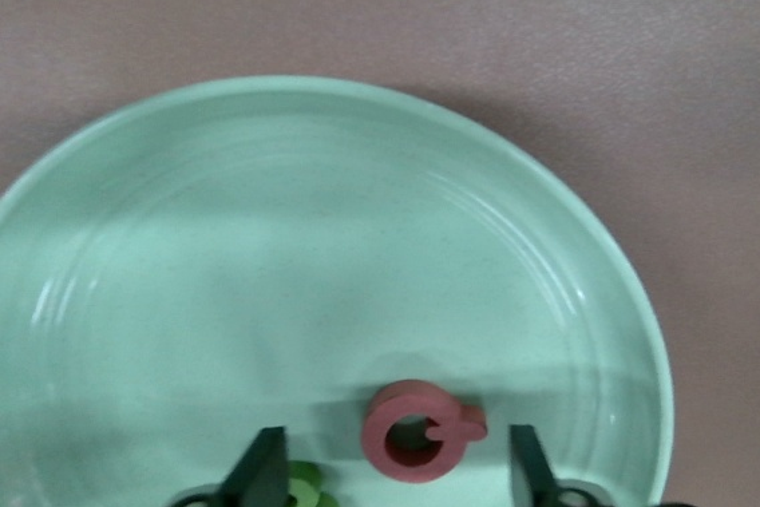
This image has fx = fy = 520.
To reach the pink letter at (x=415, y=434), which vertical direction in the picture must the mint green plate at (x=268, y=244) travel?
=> down
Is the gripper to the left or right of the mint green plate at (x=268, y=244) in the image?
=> right
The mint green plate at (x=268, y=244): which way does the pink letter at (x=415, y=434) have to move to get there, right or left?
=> left
